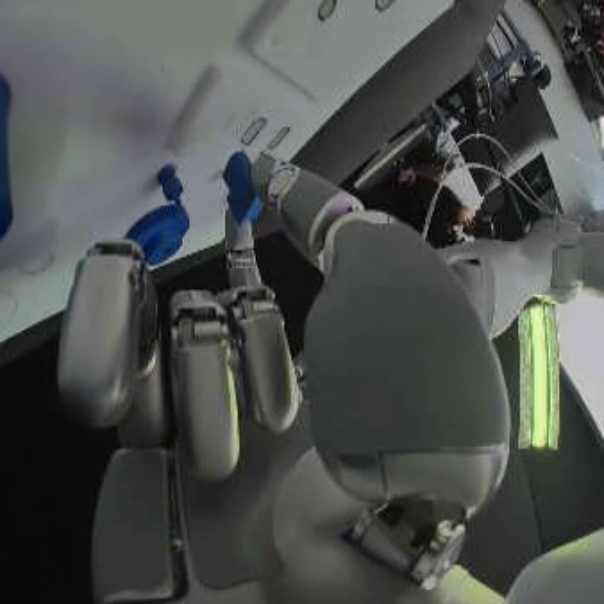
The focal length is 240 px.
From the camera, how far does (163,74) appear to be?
0.08m

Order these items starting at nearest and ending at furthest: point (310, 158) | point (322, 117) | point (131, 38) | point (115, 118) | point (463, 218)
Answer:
point (131, 38), point (115, 118), point (322, 117), point (310, 158), point (463, 218)

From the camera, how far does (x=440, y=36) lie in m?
0.18

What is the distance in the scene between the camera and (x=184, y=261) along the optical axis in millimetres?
312

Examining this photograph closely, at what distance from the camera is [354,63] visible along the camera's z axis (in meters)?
0.15

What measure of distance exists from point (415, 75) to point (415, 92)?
7.5 centimetres

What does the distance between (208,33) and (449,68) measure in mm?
450

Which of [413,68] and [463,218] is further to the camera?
[463,218]

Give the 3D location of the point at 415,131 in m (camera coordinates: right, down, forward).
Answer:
(0.671, -0.778, 1.155)

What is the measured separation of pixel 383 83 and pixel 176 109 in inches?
9.56

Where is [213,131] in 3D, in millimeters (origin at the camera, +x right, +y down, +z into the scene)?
(-57, -86, 129)

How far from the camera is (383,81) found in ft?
0.73

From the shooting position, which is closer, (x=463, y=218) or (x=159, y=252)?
(x=159, y=252)

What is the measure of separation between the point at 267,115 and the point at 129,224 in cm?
12.6

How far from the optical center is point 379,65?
18.1cm

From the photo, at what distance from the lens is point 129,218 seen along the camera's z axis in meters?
0.15

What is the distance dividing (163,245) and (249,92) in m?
0.12

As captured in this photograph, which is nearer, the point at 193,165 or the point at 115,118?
the point at 115,118

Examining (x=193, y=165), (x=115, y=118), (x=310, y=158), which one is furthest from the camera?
(x=310, y=158)

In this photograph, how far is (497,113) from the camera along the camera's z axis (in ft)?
2.68

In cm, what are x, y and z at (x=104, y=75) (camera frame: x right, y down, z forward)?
(-7.9, -6.9, 5.7)

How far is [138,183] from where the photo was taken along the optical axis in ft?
0.41

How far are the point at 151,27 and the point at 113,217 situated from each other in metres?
0.11
